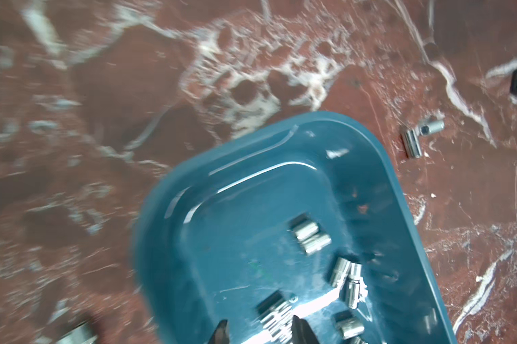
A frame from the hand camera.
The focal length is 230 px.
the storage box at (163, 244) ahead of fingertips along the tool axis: 60 mm.
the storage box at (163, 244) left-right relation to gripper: Left.
